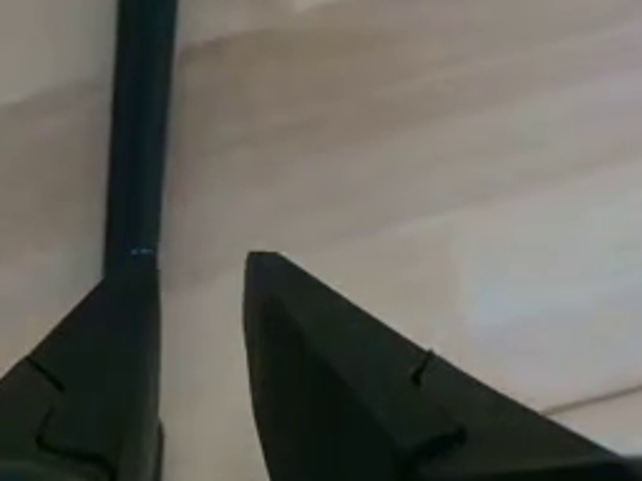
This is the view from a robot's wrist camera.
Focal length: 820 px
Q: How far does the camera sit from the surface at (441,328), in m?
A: I'd estimate 0.171m.
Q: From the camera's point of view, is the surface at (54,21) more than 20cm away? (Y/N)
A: N
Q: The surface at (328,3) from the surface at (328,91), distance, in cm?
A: Straight line: 1.5cm.
